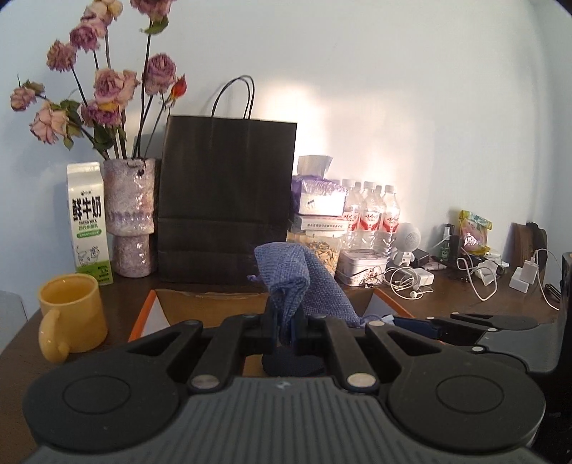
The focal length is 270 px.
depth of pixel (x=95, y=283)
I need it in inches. 11.5 inches
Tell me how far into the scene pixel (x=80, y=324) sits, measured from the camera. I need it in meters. 0.247 meters
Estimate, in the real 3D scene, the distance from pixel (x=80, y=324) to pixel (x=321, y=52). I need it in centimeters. 73.0 centimeters
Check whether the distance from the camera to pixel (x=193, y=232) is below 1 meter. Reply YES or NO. YES
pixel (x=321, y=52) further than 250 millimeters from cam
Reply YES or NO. YES
